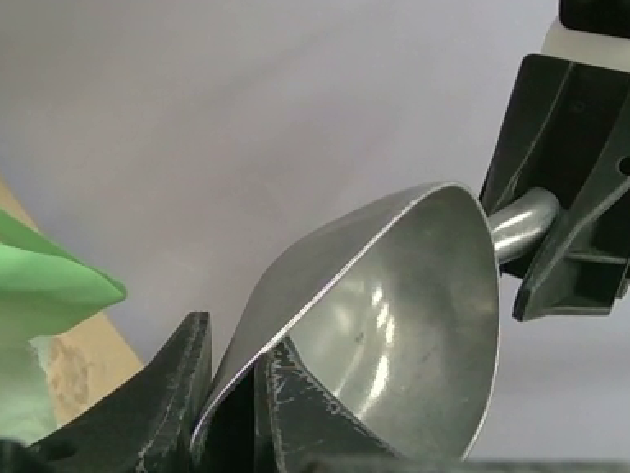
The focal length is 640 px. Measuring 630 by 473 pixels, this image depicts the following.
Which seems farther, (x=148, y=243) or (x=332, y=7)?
(x=148, y=243)

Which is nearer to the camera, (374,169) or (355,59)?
(355,59)

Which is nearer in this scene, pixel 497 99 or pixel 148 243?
pixel 497 99

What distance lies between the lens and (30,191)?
2.127 feet

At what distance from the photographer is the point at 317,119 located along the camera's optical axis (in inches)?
24.54

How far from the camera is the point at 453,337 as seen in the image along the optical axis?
192 mm

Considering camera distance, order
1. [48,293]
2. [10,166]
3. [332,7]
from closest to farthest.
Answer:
[48,293]
[332,7]
[10,166]

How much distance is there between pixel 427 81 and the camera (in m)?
0.605

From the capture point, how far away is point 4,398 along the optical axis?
0.195 metres

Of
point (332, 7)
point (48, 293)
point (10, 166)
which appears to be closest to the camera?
point (48, 293)

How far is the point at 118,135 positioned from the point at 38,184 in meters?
0.104

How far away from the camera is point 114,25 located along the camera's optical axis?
0.588 metres

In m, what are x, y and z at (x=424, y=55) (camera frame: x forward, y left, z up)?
(0.595, -0.100, 0.168)

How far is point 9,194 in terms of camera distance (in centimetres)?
62.4

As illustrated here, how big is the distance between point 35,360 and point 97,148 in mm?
473

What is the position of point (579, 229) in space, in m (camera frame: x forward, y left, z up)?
(0.248, -0.100, 0.003)

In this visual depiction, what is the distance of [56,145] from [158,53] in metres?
0.144

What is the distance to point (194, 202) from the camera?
2.157 ft

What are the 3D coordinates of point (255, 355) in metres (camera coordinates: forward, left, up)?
(0.112, 0.011, -0.021)

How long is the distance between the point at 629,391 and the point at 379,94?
43.8 cm

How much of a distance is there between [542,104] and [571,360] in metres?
0.512

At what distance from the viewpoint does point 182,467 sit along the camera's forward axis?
6.9 cm

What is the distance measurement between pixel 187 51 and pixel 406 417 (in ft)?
1.626
